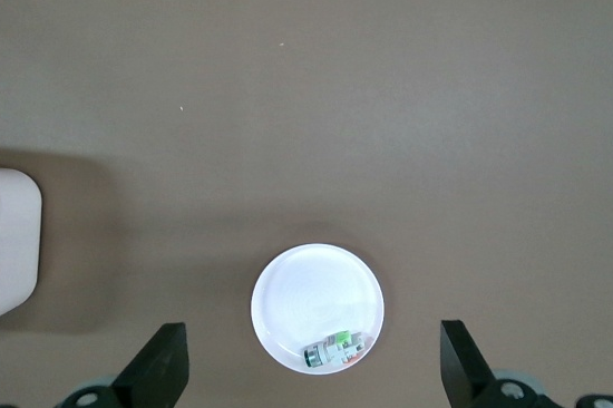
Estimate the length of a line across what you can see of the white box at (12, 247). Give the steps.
True size ≈ 18.4 cm
Edges: (12, 170), (12, 308)
Size in pixels = 308 − 170 = 138 px
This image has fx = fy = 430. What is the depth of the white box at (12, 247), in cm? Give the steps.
Distance = focal length × true size ÷ size in pixels = 430 × 18.4 ÷ 138 = 57.3 cm
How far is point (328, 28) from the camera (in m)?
0.602
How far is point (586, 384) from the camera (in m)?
0.613
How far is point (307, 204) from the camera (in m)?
0.610
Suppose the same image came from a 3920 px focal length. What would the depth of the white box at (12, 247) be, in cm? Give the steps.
Distance = focal length × true size ÷ size in pixels = 3920 × 18.4 ÷ 138 = 522.7 cm
